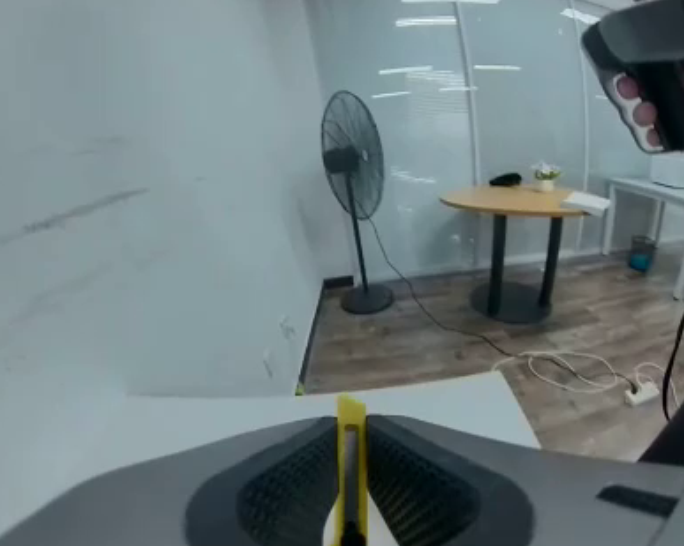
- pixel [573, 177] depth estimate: 1831 mm.
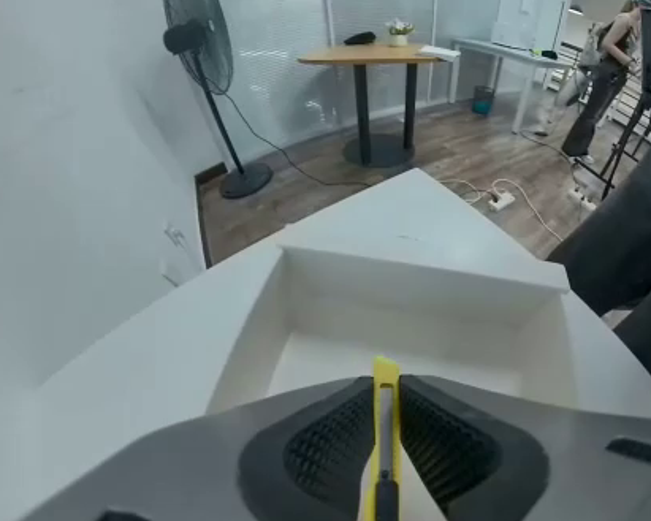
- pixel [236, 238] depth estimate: 1448 mm.
